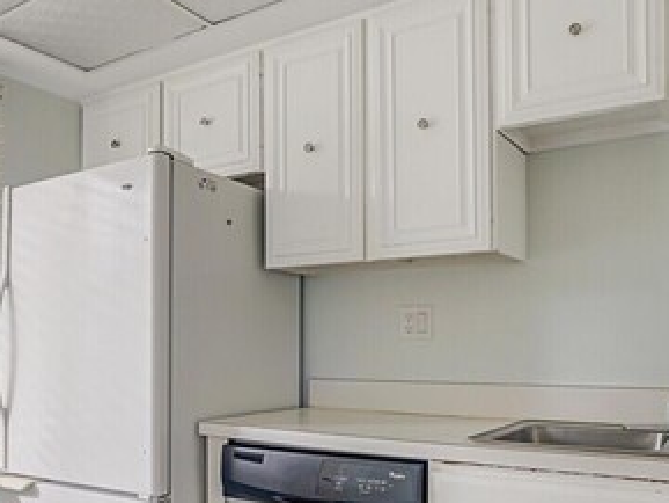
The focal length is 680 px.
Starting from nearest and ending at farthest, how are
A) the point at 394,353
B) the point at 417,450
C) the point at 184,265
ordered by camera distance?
1. the point at 417,450
2. the point at 184,265
3. the point at 394,353

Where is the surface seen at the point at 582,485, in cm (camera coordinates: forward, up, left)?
(154, -52, -54)

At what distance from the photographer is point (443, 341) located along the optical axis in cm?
238

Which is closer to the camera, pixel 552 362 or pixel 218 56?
pixel 552 362

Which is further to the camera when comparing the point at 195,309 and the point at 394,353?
the point at 394,353

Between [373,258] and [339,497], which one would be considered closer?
[339,497]

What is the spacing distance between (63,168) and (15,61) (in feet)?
1.52

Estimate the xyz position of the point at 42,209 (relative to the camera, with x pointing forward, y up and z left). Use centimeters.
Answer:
(222, 14, 98)

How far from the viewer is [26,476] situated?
2.14m

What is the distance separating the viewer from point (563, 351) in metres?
2.19

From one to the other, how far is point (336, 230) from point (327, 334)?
0.49m

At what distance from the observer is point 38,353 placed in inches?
85.1

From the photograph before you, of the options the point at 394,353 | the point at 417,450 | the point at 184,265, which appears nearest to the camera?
the point at 417,450

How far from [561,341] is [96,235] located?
58.0 inches

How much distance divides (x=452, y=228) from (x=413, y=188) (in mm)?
178

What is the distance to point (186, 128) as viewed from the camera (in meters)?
2.65

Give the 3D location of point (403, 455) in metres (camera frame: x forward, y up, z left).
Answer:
(1.72, -0.52, -0.17)

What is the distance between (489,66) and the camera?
83.3 inches

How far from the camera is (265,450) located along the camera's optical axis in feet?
6.27

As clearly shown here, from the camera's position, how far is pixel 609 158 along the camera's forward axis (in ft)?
7.32

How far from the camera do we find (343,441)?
1793 mm

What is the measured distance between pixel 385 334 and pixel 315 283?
0.34 metres

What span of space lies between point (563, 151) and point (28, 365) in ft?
6.11
